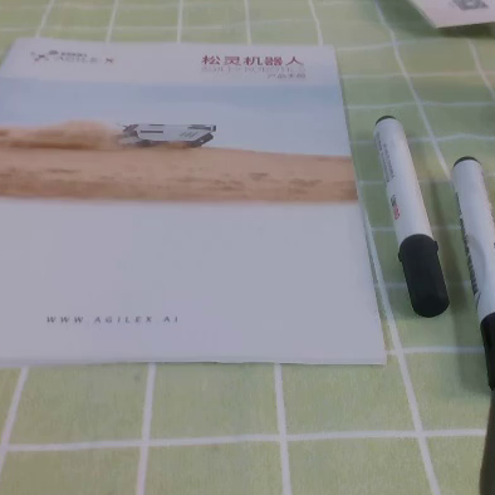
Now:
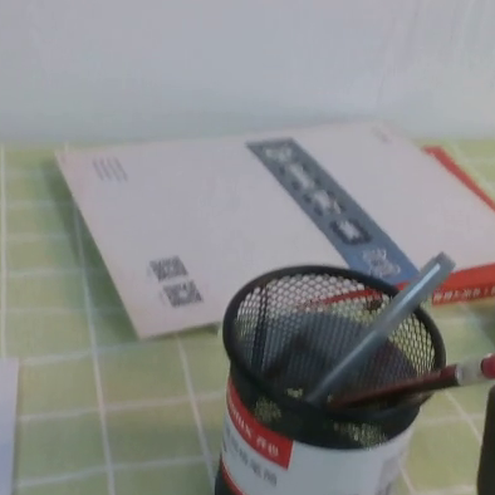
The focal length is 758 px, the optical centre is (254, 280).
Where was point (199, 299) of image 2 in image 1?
[484, 6]
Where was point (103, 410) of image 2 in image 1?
[407, 75]
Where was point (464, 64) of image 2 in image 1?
out of view
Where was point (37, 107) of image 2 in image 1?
out of view
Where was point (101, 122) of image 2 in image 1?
out of view
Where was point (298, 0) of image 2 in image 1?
out of view
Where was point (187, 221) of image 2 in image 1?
out of view
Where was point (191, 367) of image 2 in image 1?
[478, 56]
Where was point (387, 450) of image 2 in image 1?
out of view
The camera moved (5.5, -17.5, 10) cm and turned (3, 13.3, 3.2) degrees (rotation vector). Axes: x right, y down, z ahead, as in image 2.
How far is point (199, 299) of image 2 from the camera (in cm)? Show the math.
Same point in image 1: (484, 6)
Lens distortion: small
Corrected for the turn = (484, 6) rotated by (-3, -13.3, -3.2) degrees = (286, 53)
Disparity in y = 53 - 299 = -246 px
Pixels from centre = 53 - 280 = -227 px
Depth = (focal length * move down - pixels from centre * move ahead) / disparity = (758 * (-17.5) - (-227) * 10) / (-246) = (-13265 - (-2270)) / (-246) = -10995 / (-246) = 44.7 cm
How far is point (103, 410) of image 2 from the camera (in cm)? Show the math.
Same point in image 1: (407, 75)
Lens distortion: small
Corrected for the turn = (407, 75) rotated by (-3, -13.3, -3.2) degrees = (218, 117)
Disparity in y = 117 - 410 = -293 px
Pixels from centre = 117 - 280 = -163 px
Depth = (focal length * move down - pixels from centre * move ahead) / disparity = (758 * (-17.5) - (-163) * 10) / (-293) = (-13265 - (-1630)) / (-293) = -11635 / (-293) = 39.7 cm
